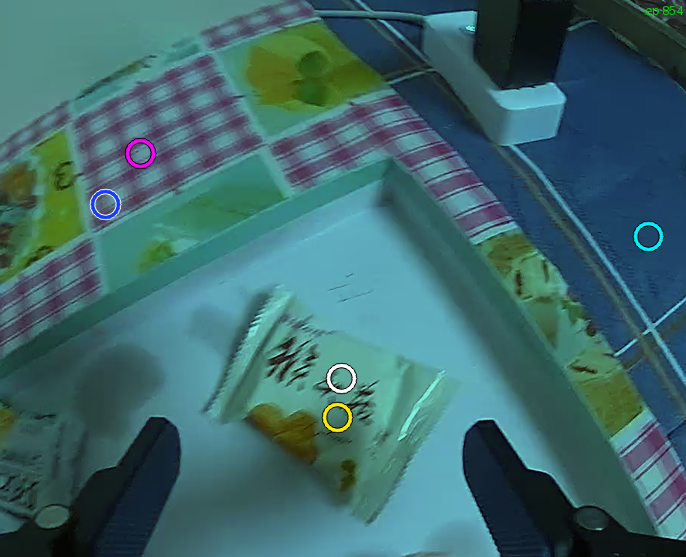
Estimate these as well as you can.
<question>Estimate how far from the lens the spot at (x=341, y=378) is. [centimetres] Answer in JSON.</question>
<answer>{"estimate_cm": 17.8}</answer>
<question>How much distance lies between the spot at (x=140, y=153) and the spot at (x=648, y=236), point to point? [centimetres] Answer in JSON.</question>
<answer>{"estimate_cm": 32.4}</answer>
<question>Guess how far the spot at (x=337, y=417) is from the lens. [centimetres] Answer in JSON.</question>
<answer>{"estimate_cm": 17.0}</answer>
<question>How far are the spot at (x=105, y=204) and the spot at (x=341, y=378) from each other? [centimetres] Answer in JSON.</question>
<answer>{"estimate_cm": 20.2}</answer>
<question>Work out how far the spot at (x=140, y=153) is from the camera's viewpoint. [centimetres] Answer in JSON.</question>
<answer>{"estimate_cm": 29.1}</answer>
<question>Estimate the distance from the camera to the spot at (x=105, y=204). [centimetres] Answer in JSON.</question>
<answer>{"estimate_cm": 27.3}</answer>
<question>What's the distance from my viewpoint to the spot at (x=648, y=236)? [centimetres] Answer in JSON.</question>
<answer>{"estimate_cm": 21.7}</answer>
